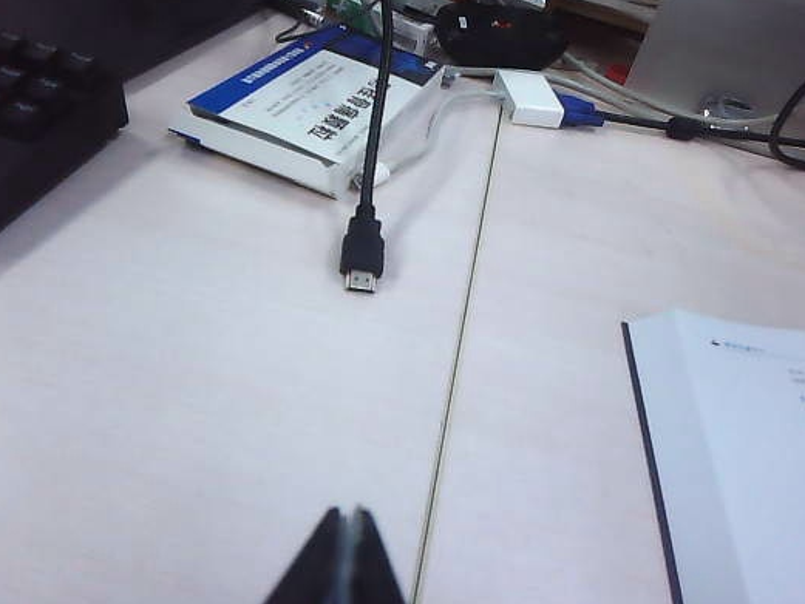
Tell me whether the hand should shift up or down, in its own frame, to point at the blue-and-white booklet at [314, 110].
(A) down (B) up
(A)
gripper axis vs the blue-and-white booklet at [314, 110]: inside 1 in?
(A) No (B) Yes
(A)
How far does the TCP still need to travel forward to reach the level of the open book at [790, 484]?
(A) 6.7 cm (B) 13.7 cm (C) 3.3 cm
(B)
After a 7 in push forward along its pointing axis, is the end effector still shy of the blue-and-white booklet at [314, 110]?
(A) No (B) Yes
(B)
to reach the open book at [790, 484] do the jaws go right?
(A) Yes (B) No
(A)
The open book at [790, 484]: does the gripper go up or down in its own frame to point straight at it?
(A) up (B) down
(B)
